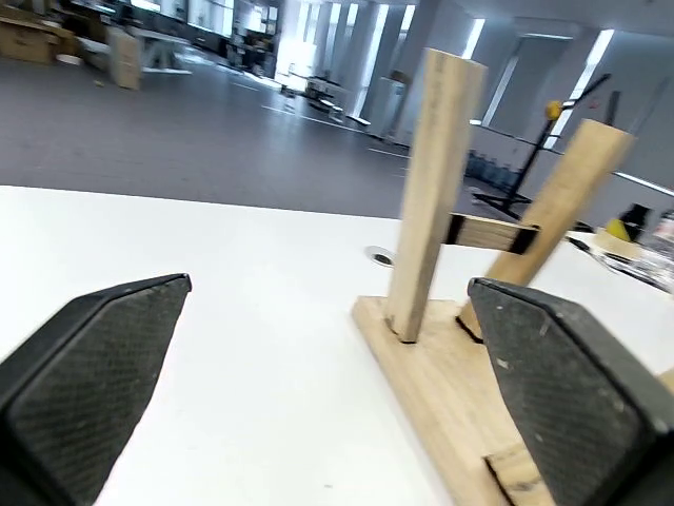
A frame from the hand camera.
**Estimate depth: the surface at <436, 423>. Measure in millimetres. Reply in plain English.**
The surface at <436, 423> appears at a camera distance of 228 millimetres.

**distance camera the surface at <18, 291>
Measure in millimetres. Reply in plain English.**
The surface at <18, 291> lies at roughly 240 millimetres from the camera.

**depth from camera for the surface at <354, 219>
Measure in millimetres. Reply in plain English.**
The depth of the surface at <354, 219> is 566 millimetres.

